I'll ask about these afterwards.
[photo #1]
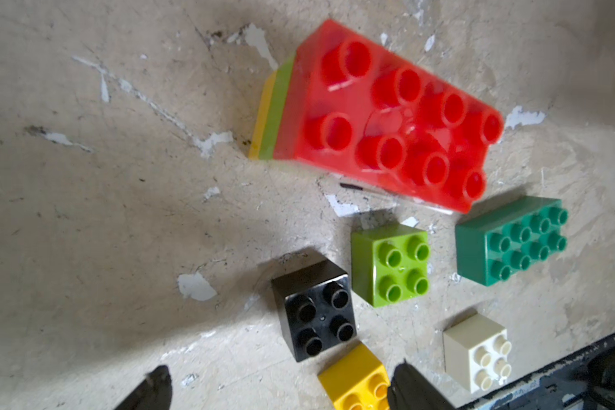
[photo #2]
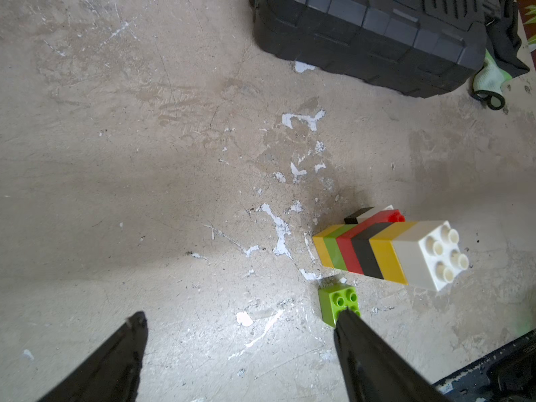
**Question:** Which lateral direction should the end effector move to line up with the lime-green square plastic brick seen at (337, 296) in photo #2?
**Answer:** right

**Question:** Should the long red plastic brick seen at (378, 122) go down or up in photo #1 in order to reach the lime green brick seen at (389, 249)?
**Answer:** down

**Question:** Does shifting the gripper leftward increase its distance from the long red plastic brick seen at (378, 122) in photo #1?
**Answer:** Yes.

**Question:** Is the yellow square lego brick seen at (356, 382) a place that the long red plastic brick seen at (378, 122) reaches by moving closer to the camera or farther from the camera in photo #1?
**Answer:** farther

